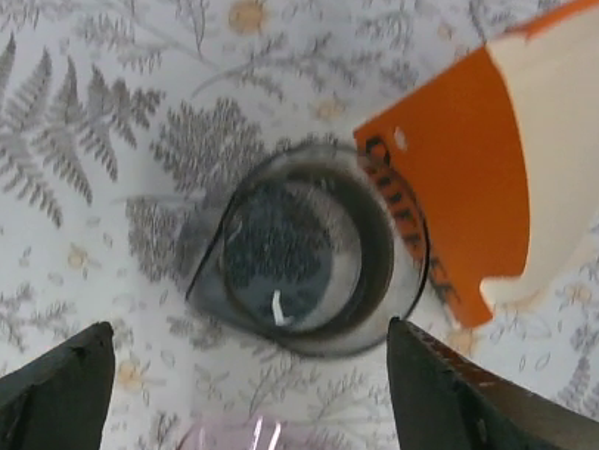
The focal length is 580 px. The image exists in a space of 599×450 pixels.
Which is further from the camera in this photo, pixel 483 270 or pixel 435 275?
pixel 435 275

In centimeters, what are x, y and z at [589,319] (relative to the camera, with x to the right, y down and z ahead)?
(17.6, 5.8, 36.1)

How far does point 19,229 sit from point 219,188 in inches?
4.15

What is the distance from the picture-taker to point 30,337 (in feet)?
0.930

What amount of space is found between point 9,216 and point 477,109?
0.227 m

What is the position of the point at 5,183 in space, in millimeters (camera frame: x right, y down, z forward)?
(-151, -21, 287)

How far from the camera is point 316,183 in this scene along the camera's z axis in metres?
0.216

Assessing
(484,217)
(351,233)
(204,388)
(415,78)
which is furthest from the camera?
(415,78)

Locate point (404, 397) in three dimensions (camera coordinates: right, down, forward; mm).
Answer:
(24, 40, 134)

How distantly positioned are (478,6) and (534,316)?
7.39 inches

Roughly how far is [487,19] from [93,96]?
0.767 feet

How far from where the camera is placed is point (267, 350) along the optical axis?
31.3 cm

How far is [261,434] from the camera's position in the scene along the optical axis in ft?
1.009

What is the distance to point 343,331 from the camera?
0.211m

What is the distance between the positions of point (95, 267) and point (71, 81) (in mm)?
98

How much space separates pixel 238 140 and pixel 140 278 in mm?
91

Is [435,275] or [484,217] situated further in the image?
[435,275]

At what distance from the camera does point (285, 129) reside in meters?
0.325

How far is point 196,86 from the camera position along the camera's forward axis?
315 millimetres

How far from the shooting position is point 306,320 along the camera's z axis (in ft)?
0.685

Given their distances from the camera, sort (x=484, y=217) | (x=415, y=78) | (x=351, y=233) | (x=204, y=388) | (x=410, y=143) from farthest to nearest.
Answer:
(x=415, y=78) > (x=204, y=388) > (x=410, y=143) > (x=484, y=217) > (x=351, y=233)

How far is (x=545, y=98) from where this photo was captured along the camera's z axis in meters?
0.217

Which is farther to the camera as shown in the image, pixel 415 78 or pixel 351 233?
pixel 415 78
